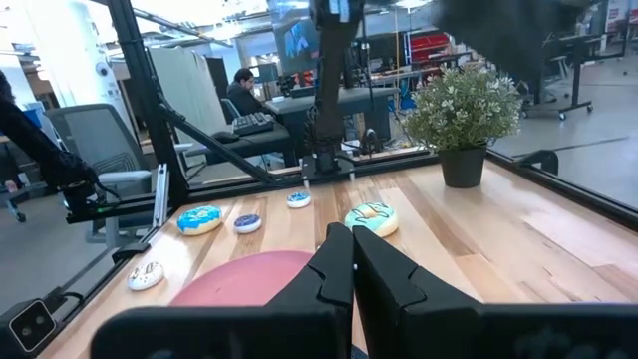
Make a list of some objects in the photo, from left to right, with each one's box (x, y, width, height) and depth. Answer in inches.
gray office chair: [46, 104, 106, 142], 68.0 in
toy donut: [128, 262, 36, 29], 18.6 in
pink plate: [170, 251, 142, 55], 16.4 in
toy donut: [177, 205, 45, 30], 23.9 in
black desk: [185, 123, 113, 44], 43.8 in
computer keyboard: [233, 113, 40, 23], 48.9 in
toy donut: [234, 214, 28, 19], 23.5 in
toy donut: [287, 191, 24, 17], 26.4 in
toy donut: [345, 202, 53, 35], 19.7 in
potted plant: [404, 67, 117, 121], 21.0 in

